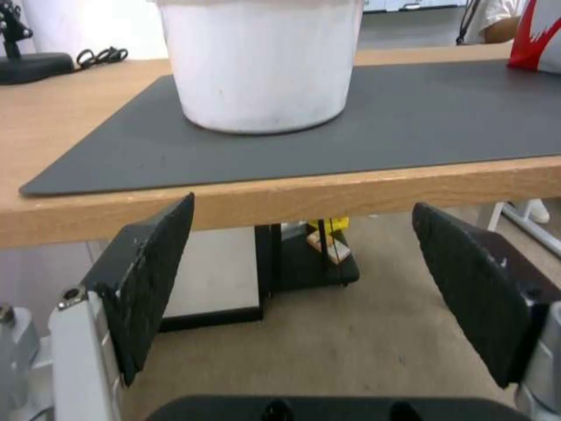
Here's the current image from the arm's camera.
**Check which of the surface at (387, 78) and the surface at (199, 208) is farther from the camera.
A) the surface at (199, 208)
B) the surface at (387, 78)**
B

**Guess how far the surface at (101, 278) is from the lens.
A) 8.1 centimetres
B) 14.6 centimetres**
A

**Give the depth of the surface at (258, 96) relative to the camera.
A) 25.8 centimetres
B) 6.4 centimetres
C) 12.9 centimetres
D) 3.2 centimetres**
A

**Please compute the straight-line distance between the surface at (215, 285) and the surface at (101, 278).
A) 64.3 centimetres
B) 105.3 centimetres**
B

